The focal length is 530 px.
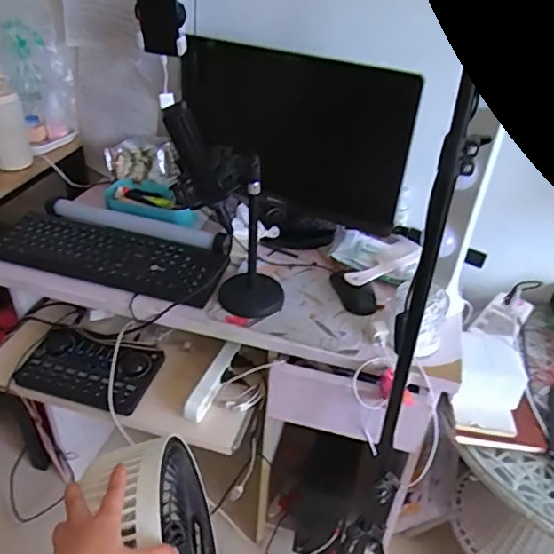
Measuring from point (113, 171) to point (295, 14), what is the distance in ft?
1.719

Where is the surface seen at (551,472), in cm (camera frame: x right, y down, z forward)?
(43.5, 31.0, 83.6)

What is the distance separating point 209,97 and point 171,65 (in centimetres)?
9.2

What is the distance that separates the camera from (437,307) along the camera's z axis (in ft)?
2.654

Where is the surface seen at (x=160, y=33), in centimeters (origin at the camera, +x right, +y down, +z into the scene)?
(-20.8, -43.5, 94.3)

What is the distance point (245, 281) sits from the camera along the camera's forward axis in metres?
0.940

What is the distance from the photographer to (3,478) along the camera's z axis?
4.635 feet

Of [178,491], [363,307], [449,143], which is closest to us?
[449,143]

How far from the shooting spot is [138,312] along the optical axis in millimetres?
905

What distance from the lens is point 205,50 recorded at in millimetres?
1021

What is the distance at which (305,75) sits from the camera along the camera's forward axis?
1.008 meters

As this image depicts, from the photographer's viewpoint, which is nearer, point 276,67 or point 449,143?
point 449,143

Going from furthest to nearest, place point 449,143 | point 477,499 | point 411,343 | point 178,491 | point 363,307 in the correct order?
point 477,499
point 363,307
point 411,343
point 178,491
point 449,143

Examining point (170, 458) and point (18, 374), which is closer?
point (170, 458)

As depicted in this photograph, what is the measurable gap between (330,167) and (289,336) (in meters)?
0.402

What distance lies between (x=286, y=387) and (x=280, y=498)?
536 mm

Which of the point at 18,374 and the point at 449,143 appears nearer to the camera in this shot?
the point at 449,143

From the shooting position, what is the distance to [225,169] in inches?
29.68

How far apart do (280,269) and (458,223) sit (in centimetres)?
34.4

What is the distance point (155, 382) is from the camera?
0.994 metres

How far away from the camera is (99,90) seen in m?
1.199

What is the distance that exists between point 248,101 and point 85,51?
0.408 metres

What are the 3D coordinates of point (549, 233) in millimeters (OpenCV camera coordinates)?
(540, -87, 1048)
